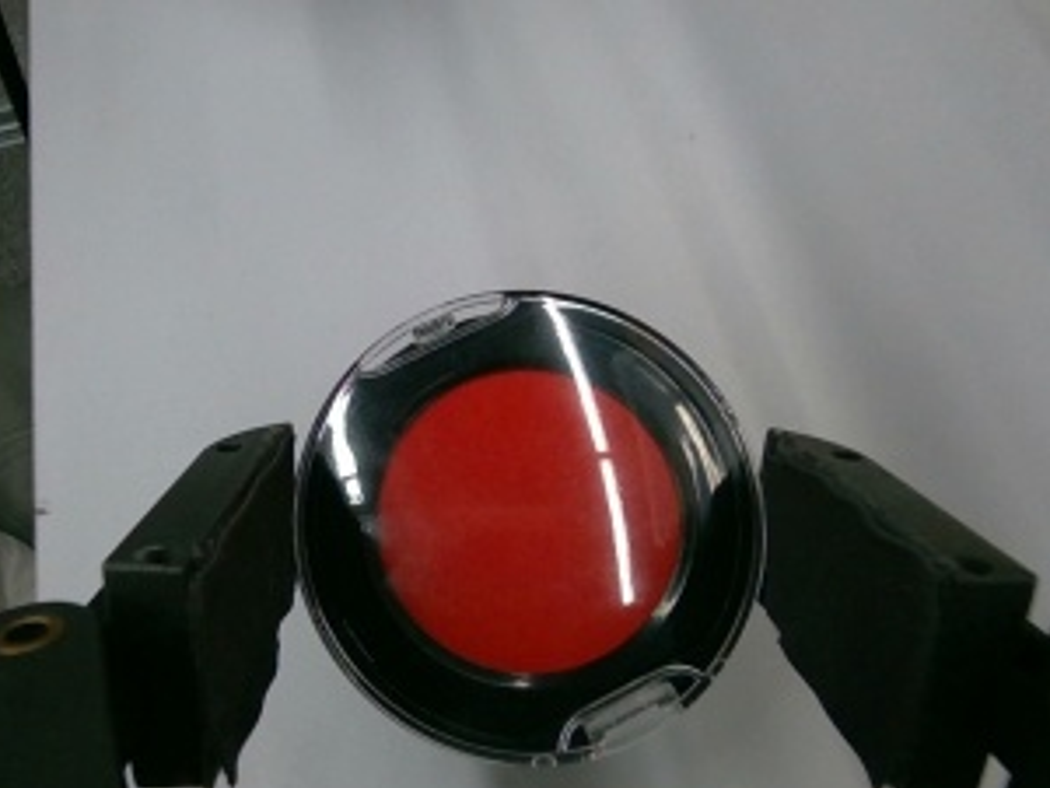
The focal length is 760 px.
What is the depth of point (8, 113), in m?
1.016
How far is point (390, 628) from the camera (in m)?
0.088
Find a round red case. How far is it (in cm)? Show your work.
Position in the image: (526, 527)
Edges: (530, 295), (530, 761)
Apparent size = 761 - 295 = 466 px
Actual size ≈ 5.4 cm
Depth = focal length * actual size / apparent size = 760 * 5.4 / 466 = 8.8 cm
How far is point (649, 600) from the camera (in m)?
0.086
